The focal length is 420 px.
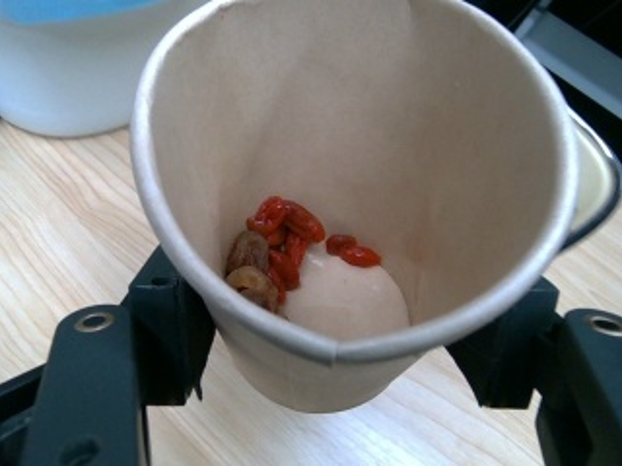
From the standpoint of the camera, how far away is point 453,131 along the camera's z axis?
3.57 inches

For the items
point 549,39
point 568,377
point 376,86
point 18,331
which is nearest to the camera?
point 568,377

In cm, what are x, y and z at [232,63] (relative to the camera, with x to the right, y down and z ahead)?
(-1.6, -3.4, 8.4)

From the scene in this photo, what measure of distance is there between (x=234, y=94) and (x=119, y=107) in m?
0.209

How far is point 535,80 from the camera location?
0.071 m

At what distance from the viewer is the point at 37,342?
193 millimetres

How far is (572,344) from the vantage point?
6.7cm

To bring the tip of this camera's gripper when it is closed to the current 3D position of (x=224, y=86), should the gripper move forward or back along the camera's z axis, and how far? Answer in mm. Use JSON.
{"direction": "back", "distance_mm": 27}

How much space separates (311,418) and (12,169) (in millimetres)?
221

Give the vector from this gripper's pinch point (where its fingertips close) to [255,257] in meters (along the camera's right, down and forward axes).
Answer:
(-0.019, 0.001, 0.012)

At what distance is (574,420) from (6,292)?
9.20 inches

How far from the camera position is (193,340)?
0.079m

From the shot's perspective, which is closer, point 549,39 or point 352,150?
point 352,150

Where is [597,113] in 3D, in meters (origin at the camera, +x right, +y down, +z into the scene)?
(1.217, -0.509, 1.850)

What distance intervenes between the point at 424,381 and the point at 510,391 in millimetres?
182

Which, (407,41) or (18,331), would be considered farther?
(18,331)

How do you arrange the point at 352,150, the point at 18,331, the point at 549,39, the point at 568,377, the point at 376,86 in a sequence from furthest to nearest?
the point at 549,39 > the point at 18,331 > the point at 352,150 > the point at 376,86 > the point at 568,377

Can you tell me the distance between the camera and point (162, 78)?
6.7cm

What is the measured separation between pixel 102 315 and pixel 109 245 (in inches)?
7.14

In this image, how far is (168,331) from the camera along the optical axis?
0.073 m

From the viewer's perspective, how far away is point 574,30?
5.423 feet

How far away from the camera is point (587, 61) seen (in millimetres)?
1600

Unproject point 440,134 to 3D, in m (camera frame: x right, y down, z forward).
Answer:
(0.028, -0.022, 0.094)

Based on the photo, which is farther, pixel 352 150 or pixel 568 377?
pixel 352 150

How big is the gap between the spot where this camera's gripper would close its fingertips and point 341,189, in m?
0.031

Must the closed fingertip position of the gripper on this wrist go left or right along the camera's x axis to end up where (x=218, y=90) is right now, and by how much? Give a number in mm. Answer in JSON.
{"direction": "left", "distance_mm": 22}

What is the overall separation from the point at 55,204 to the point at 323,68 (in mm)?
207
